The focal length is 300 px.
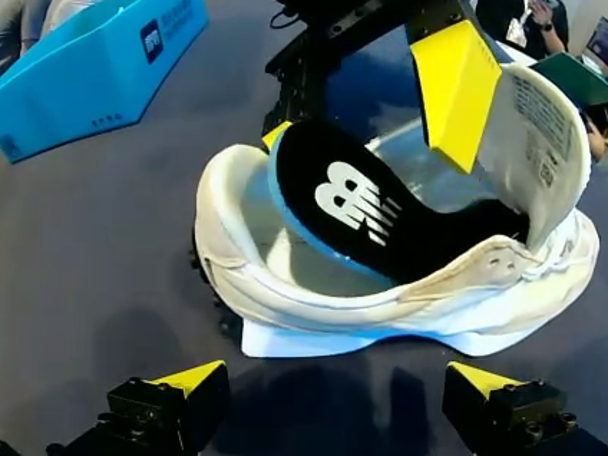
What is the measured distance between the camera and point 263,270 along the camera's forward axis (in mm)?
111

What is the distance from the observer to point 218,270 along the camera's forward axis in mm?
113

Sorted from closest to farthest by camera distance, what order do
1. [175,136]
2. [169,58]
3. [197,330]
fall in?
[197,330], [175,136], [169,58]

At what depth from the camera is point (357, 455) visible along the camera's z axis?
0.471 feet

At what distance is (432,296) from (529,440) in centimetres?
6.6

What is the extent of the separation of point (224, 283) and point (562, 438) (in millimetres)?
123

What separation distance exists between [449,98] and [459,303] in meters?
0.08

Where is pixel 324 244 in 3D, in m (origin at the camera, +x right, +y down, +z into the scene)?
(0.007, 0.005, 0.100)

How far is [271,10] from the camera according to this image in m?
0.54

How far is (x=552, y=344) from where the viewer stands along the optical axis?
167mm

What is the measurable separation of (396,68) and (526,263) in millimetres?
374

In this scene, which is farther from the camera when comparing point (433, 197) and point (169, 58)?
point (169, 58)

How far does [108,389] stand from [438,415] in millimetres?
232

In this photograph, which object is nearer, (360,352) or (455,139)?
(455,139)

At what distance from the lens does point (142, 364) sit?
177 mm

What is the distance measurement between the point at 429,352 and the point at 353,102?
0.893ft

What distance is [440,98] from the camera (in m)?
0.07

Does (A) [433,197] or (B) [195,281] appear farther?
(B) [195,281]

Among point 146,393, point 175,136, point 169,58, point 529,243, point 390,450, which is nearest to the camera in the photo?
point 146,393

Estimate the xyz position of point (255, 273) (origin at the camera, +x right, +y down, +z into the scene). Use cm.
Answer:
(-1.8, 1.6, 10.9)

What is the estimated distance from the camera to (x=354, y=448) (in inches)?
5.76

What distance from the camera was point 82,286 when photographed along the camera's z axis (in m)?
0.21

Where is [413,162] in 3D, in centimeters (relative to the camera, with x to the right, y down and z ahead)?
(5.7, -3.5, 15.1)
